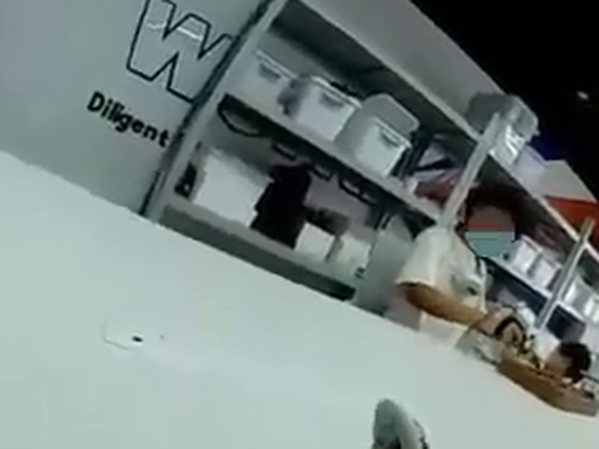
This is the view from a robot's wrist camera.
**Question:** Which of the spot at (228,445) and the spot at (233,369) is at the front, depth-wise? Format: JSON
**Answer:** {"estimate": "spot at (228,445)"}

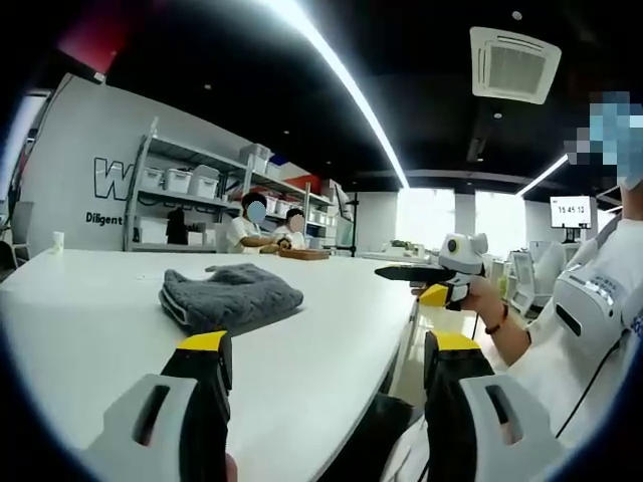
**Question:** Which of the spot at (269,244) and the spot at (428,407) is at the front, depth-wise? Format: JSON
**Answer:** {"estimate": "spot at (428,407)"}

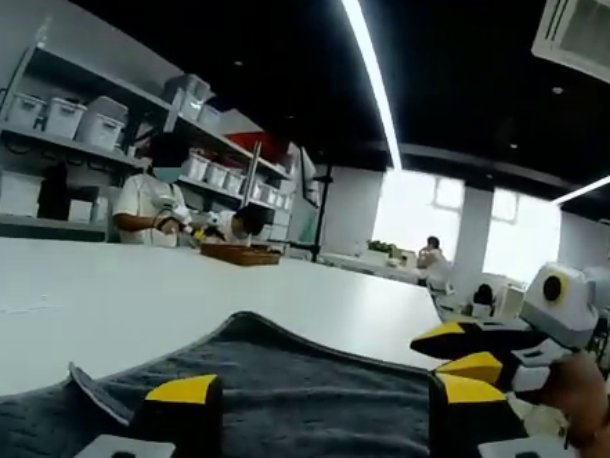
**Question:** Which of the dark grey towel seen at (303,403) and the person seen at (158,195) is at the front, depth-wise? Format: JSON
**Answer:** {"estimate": "dark grey towel"}

